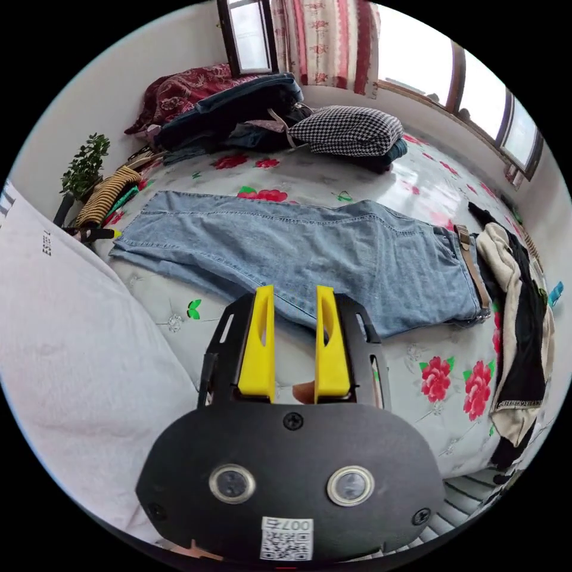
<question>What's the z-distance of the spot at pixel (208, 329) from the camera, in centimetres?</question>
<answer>About 25.4 cm from the camera.</answer>
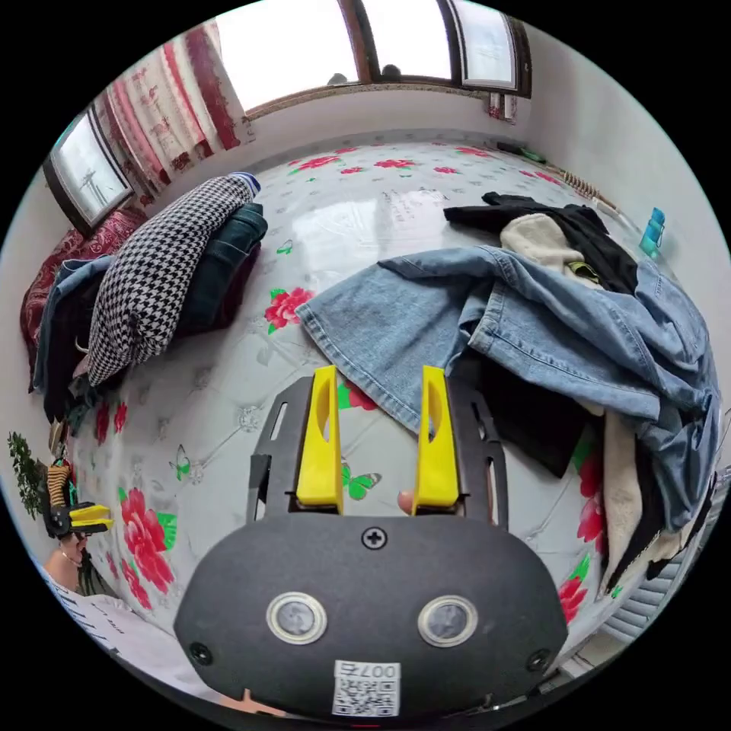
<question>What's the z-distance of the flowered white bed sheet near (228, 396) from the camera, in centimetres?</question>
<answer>About 24.7 cm from the camera.</answer>
